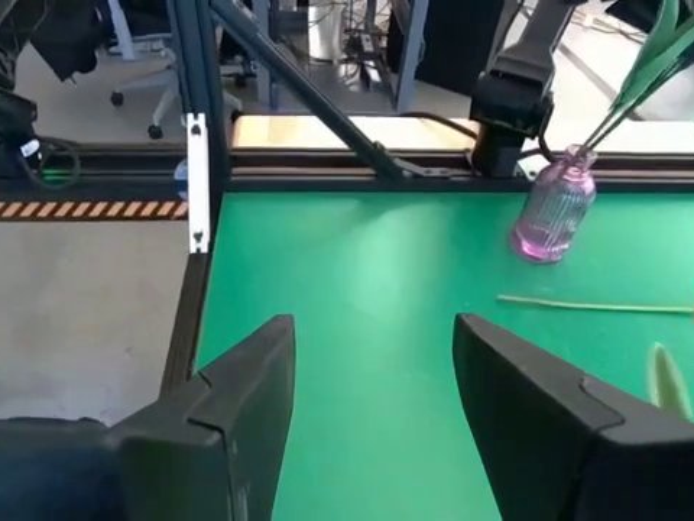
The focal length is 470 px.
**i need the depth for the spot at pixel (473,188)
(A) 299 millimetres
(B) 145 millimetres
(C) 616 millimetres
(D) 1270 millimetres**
(C)

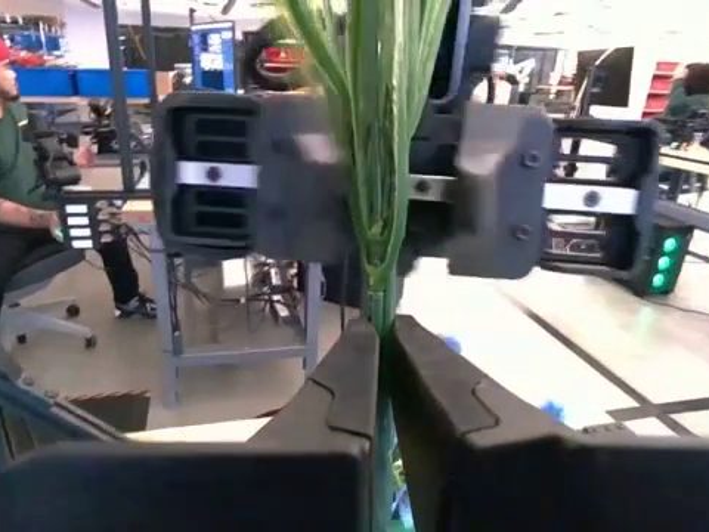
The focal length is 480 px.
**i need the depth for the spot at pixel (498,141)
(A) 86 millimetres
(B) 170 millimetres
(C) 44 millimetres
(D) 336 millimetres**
(B)

